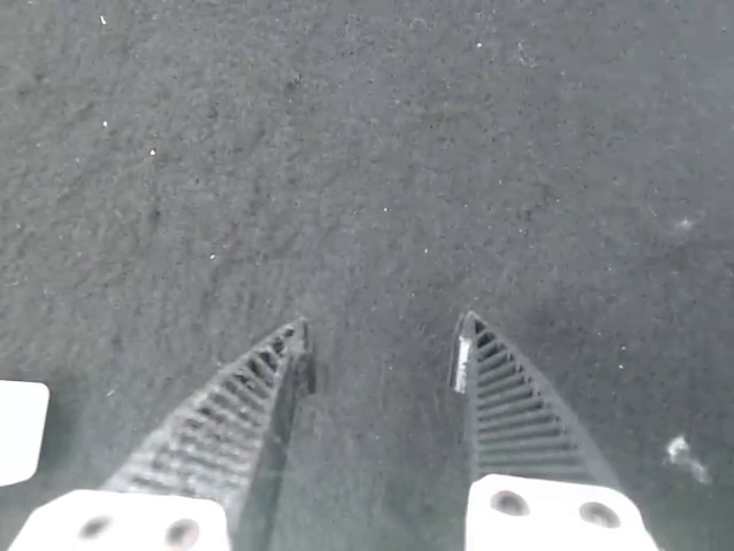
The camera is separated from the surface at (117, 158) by 18.5 cm.
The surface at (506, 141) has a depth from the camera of 17.2 cm.
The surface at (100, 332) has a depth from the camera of 17.0 cm.
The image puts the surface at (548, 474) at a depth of 8.6 cm.
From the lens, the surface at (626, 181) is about 16.4 cm away.
